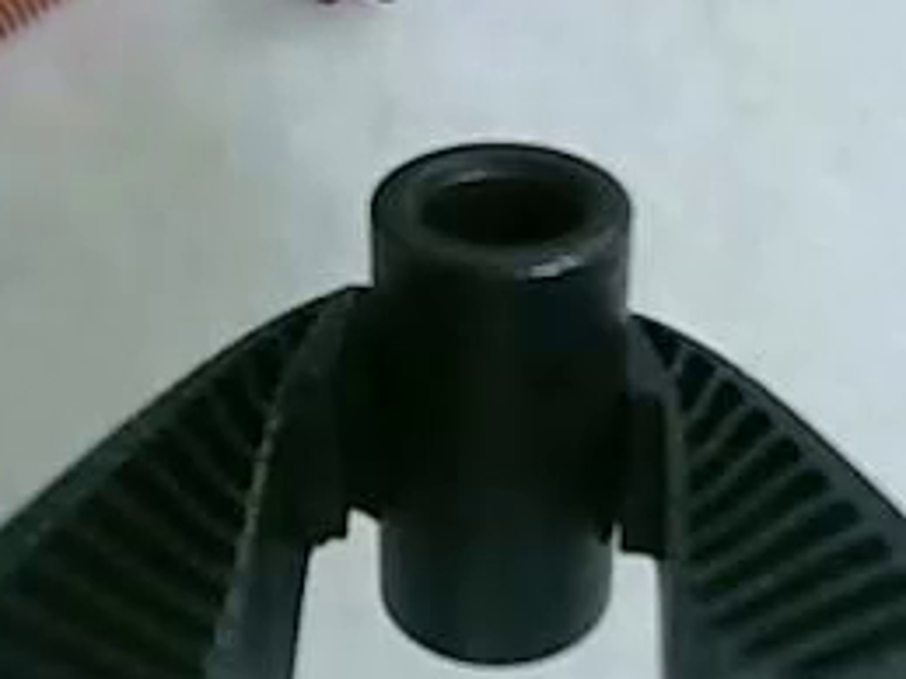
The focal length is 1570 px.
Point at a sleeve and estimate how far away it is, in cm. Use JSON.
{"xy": [498, 337], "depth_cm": 11.8}
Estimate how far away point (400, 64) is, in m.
0.197
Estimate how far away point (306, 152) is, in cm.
19.2
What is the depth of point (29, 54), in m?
0.190
